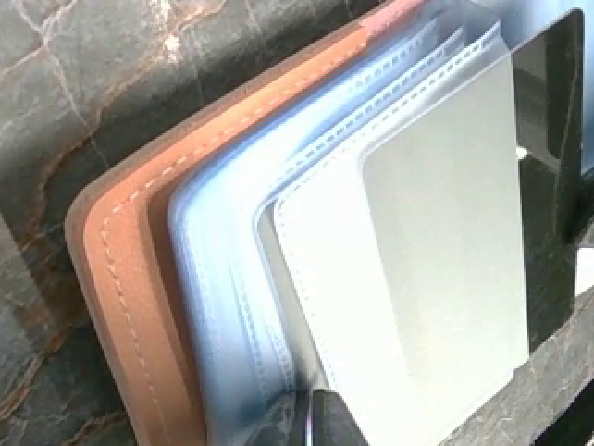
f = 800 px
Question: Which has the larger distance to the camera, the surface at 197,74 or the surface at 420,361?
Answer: the surface at 420,361

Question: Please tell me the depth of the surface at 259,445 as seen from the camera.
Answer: ~4.3 inches

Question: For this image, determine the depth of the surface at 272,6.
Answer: ~4.9 inches

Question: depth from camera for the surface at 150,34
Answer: ~4.4 inches

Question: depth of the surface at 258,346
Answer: ~5.1 inches

